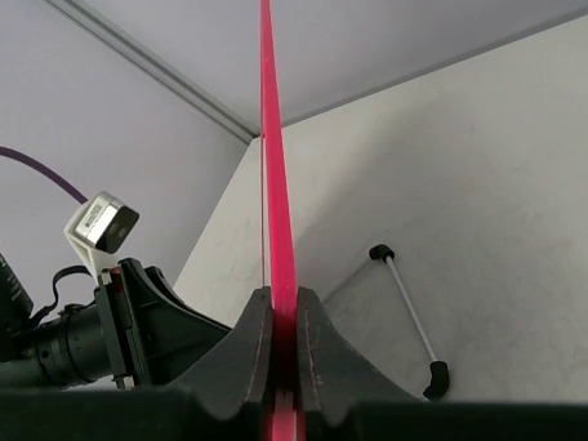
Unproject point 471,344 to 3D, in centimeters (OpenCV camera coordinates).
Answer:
(11.0, 7.8, 31.0)

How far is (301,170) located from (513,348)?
0.42 m

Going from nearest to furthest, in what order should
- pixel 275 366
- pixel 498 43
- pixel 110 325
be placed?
pixel 275 366 → pixel 110 325 → pixel 498 43

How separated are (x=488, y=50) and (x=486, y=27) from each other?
2.1 centimetres

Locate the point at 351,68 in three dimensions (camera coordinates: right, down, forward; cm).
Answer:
(7.2, -19.2, 64.8)

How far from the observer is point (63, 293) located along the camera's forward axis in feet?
2.57

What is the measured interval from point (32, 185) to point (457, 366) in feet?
2.30

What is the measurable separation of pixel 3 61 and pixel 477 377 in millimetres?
789

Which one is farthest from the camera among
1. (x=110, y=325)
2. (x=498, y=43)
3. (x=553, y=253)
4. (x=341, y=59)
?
(x=341, y=59)

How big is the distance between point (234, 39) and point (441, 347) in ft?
1.77

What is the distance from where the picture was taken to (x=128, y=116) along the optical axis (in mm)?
850

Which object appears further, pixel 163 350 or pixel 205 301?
pixel 205 301

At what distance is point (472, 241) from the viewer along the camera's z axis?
0.36 metres

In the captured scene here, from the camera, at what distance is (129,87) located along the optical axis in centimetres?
85.2

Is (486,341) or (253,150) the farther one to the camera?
(253,150)

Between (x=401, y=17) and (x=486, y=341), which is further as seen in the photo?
(x=401, y=17)

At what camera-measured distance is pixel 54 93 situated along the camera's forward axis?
79.4 cm

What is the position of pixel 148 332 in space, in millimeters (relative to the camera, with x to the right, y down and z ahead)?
(-108, 83, 369)

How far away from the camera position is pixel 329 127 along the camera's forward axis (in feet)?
2.19

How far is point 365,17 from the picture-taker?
0.56m

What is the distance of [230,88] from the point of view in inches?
33.25

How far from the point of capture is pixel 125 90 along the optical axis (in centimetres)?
84.9

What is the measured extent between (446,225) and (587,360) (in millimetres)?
155
